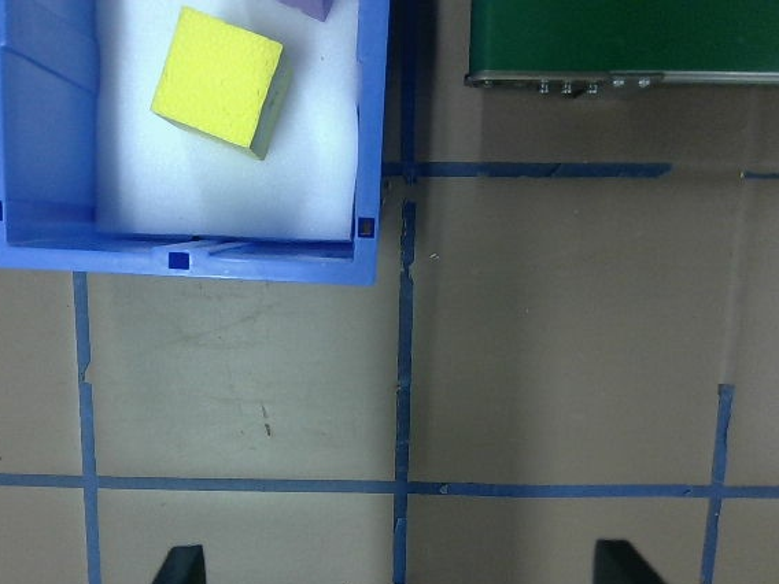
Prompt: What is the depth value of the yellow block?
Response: Approximately 35.9 centimetres

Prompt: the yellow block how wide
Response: Approximately 6.0 centimetres

